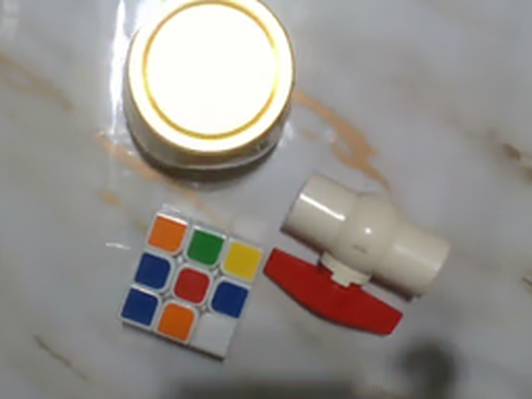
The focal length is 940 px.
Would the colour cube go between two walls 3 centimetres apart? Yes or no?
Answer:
no
